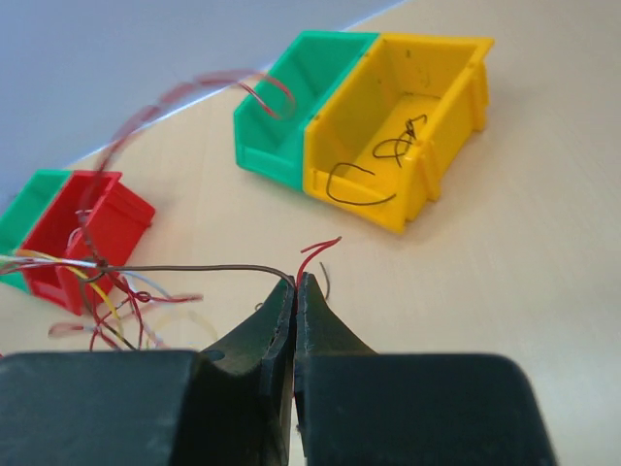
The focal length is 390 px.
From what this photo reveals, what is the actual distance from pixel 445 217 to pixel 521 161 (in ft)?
0.278

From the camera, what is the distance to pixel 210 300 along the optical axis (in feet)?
1.369

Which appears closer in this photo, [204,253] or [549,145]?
[549,145]

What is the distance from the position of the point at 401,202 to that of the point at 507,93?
0.615 feet

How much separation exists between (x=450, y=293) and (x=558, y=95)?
8.87 inches

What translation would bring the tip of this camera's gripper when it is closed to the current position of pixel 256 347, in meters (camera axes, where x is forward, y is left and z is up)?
(-0.069, 0.006, -0.004)

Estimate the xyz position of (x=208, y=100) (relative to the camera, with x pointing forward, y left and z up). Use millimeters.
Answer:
(656, 179, 233)

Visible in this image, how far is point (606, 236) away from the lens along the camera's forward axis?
0.282m

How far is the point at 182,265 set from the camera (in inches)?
18.33

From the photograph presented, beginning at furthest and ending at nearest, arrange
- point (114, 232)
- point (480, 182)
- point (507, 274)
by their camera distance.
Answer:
point (114, 232) → point (480, 182) → point (507, 274)

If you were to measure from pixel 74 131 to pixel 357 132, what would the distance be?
59.1 centimetres

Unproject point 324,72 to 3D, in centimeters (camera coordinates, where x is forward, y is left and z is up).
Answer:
(49.0, -1.6, 21.0)

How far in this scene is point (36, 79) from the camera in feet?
2.063

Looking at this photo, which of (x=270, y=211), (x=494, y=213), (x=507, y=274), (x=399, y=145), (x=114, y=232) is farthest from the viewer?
(x=114, y=232)

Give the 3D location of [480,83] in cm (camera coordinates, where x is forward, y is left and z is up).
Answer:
(33.8, -15.0, 13.6)

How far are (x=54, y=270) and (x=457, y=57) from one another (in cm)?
56.8

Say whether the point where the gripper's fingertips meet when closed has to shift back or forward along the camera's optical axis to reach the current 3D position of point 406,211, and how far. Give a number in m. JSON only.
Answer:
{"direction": "forward", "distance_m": 0.186}

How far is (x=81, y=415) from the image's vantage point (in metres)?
0.031

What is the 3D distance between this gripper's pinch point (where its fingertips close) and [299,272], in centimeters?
23.5

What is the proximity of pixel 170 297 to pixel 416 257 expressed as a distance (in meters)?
0.285

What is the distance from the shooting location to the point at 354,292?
0.348 metres

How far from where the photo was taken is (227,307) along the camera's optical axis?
402 millimetres

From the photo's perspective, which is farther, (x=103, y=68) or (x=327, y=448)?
(x=103, y=68)

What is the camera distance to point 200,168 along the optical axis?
0.557 meters

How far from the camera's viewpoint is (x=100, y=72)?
2.054 ft

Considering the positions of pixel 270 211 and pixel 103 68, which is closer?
pixel 270 211

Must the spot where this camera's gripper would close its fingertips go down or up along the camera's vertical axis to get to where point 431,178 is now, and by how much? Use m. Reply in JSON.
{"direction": "up", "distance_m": 0.069}
